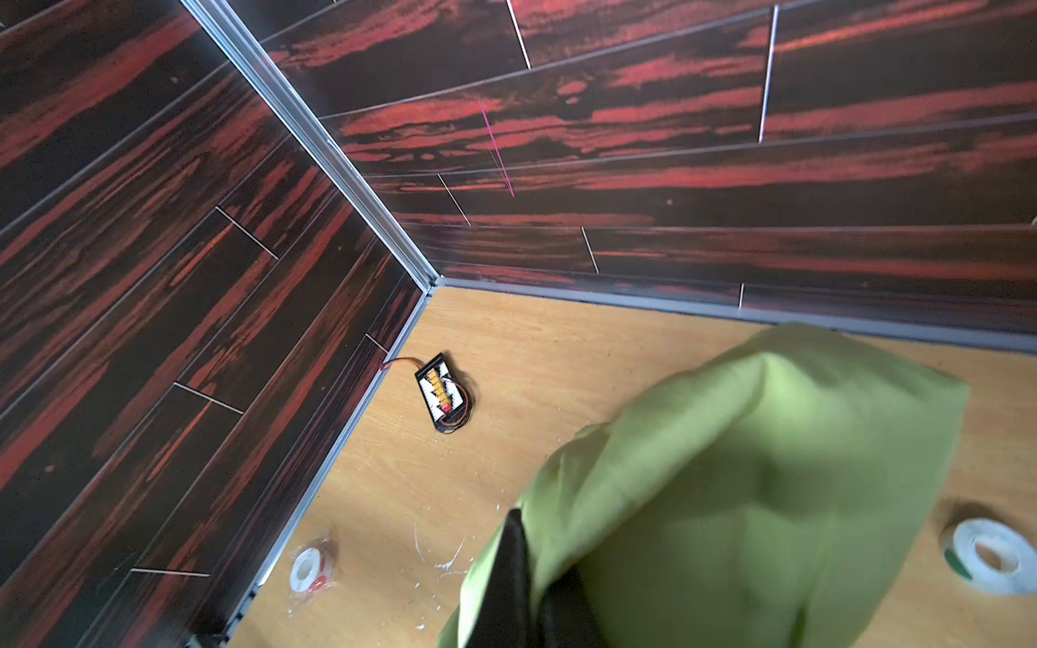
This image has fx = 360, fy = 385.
Can you tell whether the white tape roll at pixel [311, 568] is broader than 0.095 meters?
Answer: no
